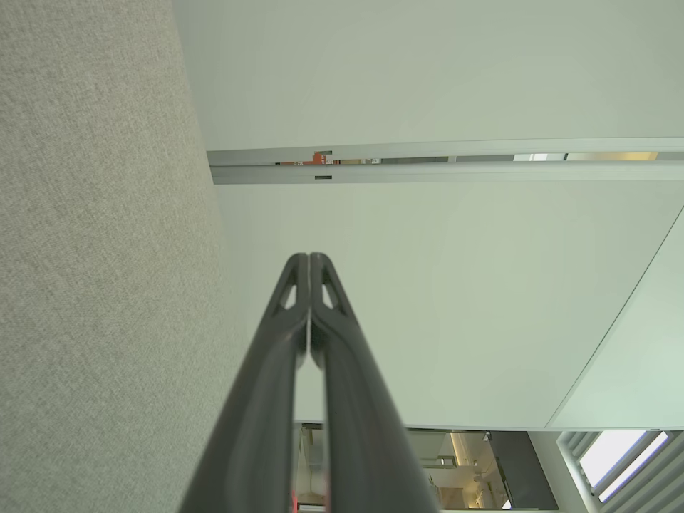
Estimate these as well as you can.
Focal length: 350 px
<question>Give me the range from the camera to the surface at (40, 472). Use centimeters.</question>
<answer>15</answer>
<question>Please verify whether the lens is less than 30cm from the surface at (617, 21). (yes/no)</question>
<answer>no</answer>
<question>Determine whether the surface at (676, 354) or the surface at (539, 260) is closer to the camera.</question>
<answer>surface at (539, 260)</answer>
